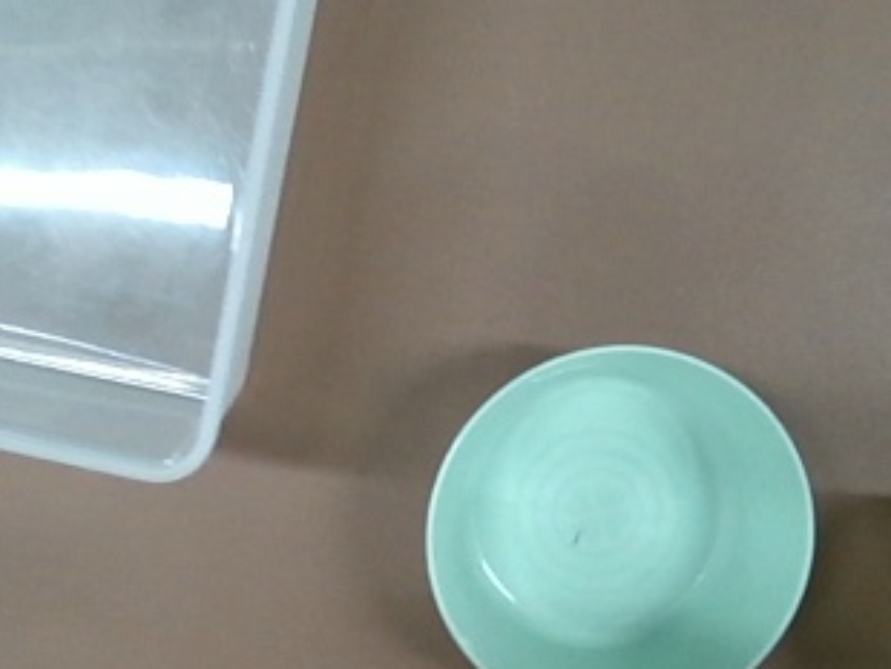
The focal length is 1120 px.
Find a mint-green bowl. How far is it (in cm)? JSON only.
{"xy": [619, 526], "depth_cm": 38.0}
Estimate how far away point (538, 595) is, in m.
0.383
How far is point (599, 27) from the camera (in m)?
0.360
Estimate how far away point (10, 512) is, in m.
0.384
